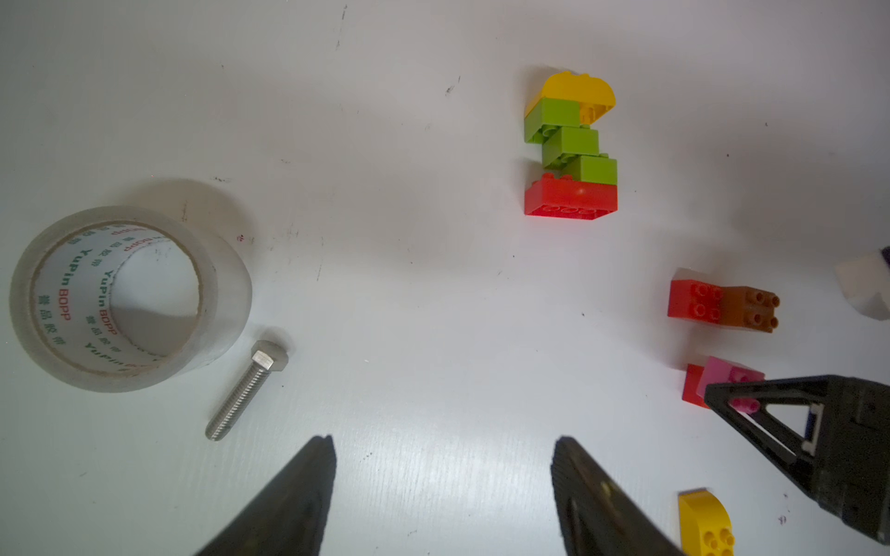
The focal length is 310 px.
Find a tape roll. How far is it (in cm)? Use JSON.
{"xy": [103, 248], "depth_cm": 18.7}
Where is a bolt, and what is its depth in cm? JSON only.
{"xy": [270, 356], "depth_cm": 20.3}
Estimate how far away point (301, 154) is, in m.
0.232
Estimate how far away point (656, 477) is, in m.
0.270
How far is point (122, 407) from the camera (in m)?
0.203
